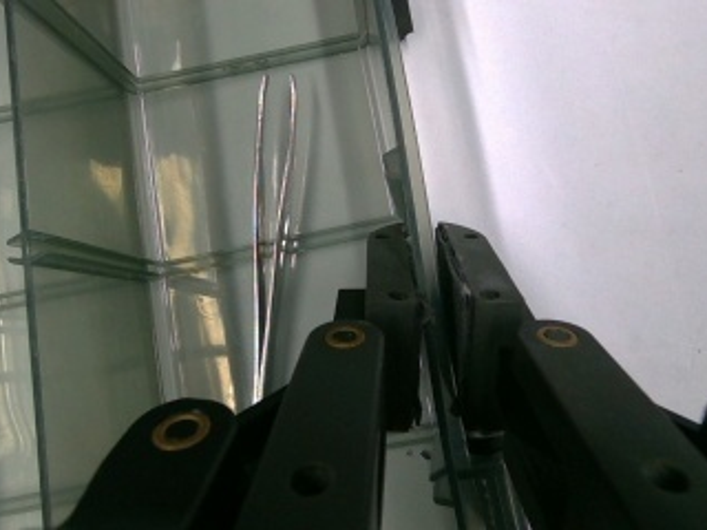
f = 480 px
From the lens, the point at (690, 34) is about 11.1 cm away.
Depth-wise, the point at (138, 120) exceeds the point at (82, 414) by 4.2 cm.
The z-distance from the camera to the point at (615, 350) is 10.4 cm.
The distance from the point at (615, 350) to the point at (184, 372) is 10.1 cm.
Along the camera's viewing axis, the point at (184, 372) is 11.8 cm out.
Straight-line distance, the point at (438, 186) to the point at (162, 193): 7.0 cm.
